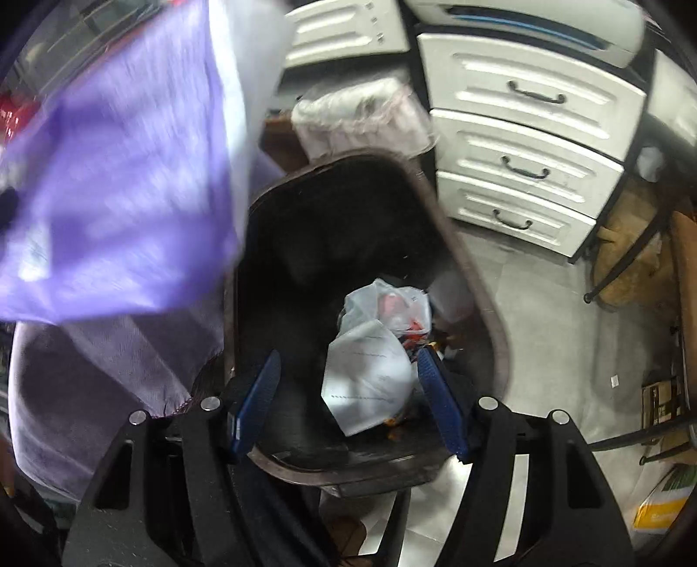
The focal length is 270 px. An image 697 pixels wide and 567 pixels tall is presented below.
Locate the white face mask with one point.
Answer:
(370, 374)

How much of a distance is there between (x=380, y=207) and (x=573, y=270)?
0.711 meters

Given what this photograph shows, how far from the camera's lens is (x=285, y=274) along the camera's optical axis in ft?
1.125

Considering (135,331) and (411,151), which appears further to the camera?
(411,151)

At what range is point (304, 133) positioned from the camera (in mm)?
643

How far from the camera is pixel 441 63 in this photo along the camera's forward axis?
0.344 metres

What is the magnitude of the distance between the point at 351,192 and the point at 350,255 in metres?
0.118

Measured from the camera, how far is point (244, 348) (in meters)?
0.215

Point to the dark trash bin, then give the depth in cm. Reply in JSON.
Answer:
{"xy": [471, 272], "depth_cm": 17.3}

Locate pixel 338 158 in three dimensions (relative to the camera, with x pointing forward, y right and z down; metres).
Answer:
(0.274, -0.012, -0.137)

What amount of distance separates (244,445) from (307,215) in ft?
0.954

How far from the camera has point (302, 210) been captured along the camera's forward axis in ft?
1.035

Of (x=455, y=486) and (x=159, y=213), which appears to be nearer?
(x=159, y=213)

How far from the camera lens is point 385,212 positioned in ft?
1.058

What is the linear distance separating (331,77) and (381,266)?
2.011ft

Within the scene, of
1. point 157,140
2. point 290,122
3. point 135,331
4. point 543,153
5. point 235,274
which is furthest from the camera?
point 290,122

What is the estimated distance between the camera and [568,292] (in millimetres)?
589

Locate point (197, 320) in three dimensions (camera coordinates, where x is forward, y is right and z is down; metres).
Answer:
(0.209, -0.134, 0.034)

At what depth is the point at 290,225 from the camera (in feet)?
1.058
